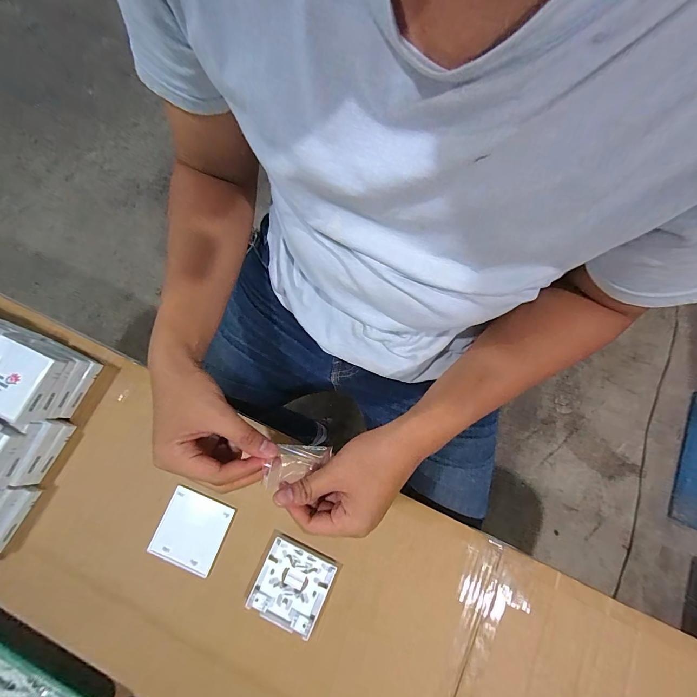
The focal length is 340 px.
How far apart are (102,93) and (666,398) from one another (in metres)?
2.507

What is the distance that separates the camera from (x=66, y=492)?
470mm

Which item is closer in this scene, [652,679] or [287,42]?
[287,42]

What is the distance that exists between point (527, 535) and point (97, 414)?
1203 mm

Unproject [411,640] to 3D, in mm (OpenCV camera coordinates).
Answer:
(78, 362, 428)

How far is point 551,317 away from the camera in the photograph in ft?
1.129

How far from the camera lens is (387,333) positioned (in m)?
0.396

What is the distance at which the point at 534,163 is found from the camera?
196 millimetres

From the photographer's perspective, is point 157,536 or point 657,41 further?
point 157,536

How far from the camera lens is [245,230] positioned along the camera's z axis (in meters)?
0.430

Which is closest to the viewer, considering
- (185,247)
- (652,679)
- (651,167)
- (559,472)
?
(651,167)

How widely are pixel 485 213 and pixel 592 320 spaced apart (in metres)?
0.190

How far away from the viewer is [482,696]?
0.408 metres

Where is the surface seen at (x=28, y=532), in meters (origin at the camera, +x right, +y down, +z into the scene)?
(-0.419, 0.242, 0.452)

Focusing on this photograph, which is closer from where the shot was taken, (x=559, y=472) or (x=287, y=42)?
(x=287, y=42)

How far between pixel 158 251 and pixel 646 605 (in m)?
2.110

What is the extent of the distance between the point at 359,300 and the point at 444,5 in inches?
8.77

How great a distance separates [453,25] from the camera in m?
0.173

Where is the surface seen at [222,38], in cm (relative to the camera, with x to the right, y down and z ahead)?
(-8.1, -19.9, 22.1)

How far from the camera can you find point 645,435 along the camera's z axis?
1.186 m

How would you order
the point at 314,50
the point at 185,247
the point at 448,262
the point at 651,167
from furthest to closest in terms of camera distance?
the point at 185,247
the point at 448,262
the point at 314,50
the point at 651,167

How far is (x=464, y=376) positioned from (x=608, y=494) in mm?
1172

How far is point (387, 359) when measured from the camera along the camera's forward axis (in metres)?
0.414
